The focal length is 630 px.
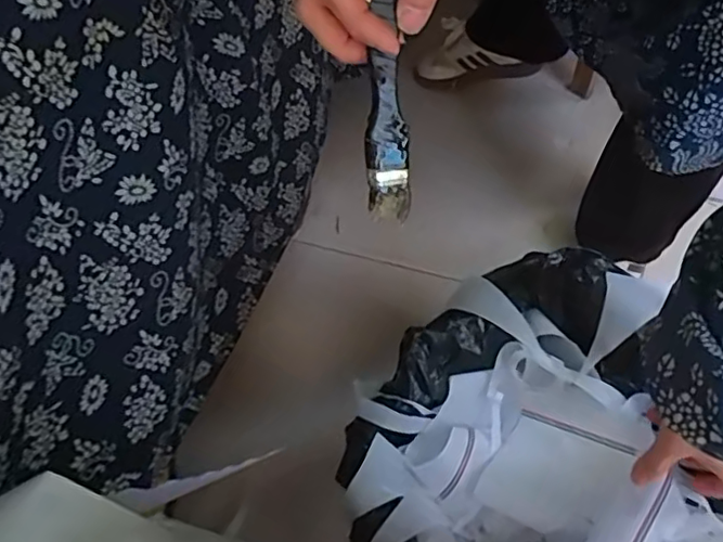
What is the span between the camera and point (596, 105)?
1089 millimetres

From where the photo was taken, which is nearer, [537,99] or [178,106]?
[178,106]

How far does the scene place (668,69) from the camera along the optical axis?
21.68 inches

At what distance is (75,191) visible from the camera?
536 mm

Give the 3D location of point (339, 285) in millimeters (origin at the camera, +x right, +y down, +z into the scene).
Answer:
(-30, 21, 1100)

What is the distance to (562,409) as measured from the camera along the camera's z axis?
592 mm

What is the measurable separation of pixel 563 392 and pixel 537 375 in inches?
1.15

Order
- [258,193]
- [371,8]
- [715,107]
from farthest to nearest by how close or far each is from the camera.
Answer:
[258,193] > [715,107] > [371,8]

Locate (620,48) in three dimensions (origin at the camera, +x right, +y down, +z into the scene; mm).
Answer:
(269, -231, 604)

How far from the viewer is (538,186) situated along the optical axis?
1089mm

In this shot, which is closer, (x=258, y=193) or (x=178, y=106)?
(x=178, y=106)

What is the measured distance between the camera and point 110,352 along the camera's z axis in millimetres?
635

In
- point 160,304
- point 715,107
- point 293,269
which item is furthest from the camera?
point 293,269

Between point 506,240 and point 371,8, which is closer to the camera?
point 371,8

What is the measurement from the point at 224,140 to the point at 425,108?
476 millimetres

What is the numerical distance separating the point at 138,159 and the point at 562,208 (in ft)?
2.35

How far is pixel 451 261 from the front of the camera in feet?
3.65

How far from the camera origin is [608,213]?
789mm

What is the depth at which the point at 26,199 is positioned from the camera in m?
0.50

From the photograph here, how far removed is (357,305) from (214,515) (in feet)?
1.22

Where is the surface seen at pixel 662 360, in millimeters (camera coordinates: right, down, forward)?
(209, 63, 420)

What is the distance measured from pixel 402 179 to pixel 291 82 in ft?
1.67

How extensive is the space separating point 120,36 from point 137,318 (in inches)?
10.20
